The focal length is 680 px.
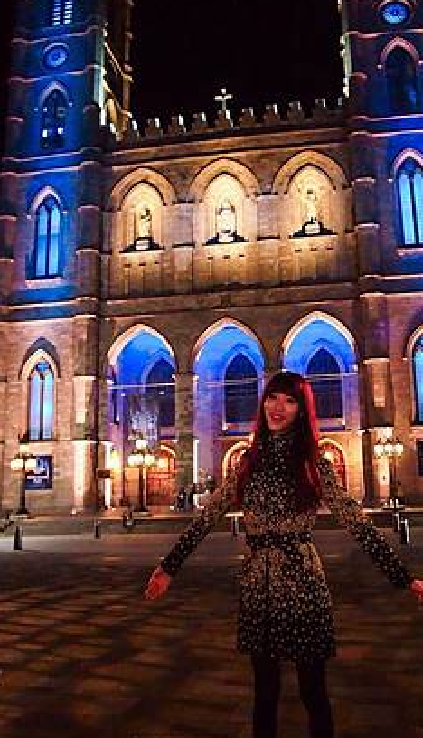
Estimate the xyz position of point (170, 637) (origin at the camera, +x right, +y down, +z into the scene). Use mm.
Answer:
(-351, 2349, 6119)

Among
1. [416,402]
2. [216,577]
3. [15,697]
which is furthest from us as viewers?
[416,402]

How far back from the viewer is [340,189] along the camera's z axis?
1197 inches

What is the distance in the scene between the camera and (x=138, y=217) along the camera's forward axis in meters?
33.1

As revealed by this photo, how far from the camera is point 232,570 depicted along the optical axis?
1078 centimetres

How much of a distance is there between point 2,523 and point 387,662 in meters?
23.6

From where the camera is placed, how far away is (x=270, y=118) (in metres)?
31.7

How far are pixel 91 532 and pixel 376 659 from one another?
64.2ft

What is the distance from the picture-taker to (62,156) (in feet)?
111

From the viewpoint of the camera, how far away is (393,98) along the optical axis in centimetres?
3109

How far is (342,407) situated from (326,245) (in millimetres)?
7286

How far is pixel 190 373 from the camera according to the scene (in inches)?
1182

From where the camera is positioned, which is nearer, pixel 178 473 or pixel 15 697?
pixel 15 697

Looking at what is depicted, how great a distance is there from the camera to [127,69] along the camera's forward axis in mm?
40103

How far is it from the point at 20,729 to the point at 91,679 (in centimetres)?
99

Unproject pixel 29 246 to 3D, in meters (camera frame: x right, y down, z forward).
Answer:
(-8.73, -5.90, 33.37)

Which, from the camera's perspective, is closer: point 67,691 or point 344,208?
point 67,691

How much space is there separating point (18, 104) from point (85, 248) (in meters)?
9.69

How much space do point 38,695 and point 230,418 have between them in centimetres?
2732

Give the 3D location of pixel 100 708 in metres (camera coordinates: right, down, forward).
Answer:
(-0.67, 2.05, 4.28)

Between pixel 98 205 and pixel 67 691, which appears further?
pixel 98 205

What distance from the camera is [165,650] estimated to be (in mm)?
5659

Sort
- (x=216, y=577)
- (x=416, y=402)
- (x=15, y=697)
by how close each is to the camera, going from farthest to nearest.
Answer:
(x=416, y=402)
(x=216, y=577)
(x=15, y=697)
